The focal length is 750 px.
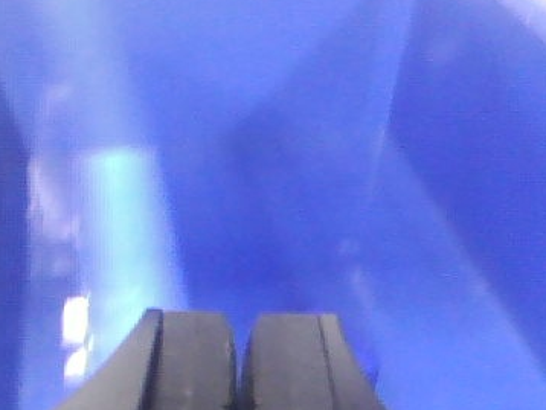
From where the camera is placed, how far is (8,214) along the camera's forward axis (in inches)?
20.44

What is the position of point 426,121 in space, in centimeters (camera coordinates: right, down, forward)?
(11.1, -6.1, 55.9)

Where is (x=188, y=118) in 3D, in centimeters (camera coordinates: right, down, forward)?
(-6.6, -6.8, 58.3)

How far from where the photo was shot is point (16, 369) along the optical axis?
41.4 cm

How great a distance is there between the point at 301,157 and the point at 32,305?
24.2 centimetres

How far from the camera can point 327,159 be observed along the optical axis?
596 millimetres

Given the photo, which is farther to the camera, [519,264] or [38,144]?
[38,144]

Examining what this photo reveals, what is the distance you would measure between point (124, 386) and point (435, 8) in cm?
48.5

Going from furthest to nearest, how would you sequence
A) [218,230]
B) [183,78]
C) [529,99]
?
[183,78] → [218,230] → [529,99]

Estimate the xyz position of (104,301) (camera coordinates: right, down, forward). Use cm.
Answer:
(-10.4, 5.9, 46.0)

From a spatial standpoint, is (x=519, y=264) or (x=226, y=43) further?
(x=226, y=43)

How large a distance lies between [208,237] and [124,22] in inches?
6.46

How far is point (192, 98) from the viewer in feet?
1.884

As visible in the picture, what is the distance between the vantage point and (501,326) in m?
0.463

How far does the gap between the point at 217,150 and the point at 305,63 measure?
97 mm

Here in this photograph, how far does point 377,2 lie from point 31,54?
0.255m

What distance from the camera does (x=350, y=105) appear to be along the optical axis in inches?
23.99

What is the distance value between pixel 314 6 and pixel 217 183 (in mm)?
149

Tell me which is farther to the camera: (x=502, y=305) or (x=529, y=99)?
(x=502, y=305)

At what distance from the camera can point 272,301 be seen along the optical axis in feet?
1.546

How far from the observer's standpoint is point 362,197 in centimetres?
55.9

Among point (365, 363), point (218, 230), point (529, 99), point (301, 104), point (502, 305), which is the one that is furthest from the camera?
point (301, 104)

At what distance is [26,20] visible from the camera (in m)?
0.509
